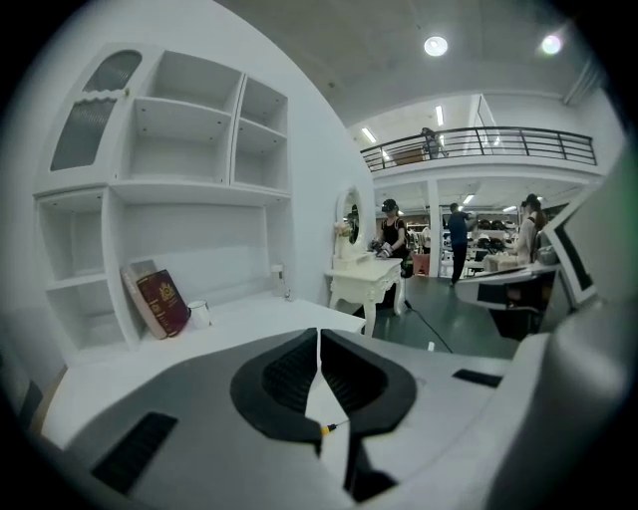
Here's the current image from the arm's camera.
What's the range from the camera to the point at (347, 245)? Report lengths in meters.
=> 1.408 m
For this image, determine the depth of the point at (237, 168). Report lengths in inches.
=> 27.5 in
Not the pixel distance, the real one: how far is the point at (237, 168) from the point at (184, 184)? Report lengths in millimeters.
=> 413 mm
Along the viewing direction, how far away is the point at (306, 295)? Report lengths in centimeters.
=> 115.1 cm
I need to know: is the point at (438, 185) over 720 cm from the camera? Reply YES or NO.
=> NO
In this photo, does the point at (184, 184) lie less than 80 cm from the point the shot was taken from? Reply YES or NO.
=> YES
